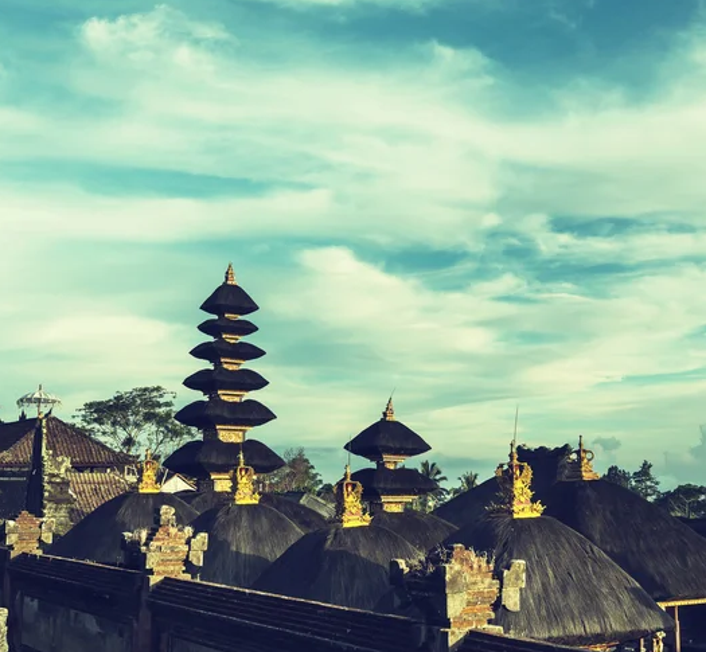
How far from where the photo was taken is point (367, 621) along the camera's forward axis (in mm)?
15451

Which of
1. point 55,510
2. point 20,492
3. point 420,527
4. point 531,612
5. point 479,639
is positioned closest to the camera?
point 479,639

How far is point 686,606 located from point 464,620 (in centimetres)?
2827

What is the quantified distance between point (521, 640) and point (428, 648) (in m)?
1.50

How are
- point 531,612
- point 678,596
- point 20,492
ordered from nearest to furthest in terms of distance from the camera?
point 531,612, point 678,596, point 20,492

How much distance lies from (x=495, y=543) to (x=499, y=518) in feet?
5.07

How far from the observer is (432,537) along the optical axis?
1416 inches

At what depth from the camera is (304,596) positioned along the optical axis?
84.6ft

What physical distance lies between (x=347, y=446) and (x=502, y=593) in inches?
993

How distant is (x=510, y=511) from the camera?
81.4ft

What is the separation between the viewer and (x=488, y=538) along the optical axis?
78.0ft

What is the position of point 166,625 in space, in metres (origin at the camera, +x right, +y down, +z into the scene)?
(-3.92, 6.30, 20.36)

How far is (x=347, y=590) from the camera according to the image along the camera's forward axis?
85.5 feet

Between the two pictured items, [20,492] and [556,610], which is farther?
[20,492]

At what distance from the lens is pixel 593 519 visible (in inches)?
1322

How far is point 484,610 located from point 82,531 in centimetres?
2677

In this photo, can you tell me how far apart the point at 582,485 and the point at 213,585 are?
64.0 ft

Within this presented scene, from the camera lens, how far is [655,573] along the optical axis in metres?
31.0

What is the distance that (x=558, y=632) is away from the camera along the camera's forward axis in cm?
2074

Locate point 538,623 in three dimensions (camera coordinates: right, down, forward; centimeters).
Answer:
(397, 636, 2071)

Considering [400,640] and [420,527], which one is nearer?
[400,640]

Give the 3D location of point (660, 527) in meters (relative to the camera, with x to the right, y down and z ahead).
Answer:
(10.57, 6.93, 33.16)
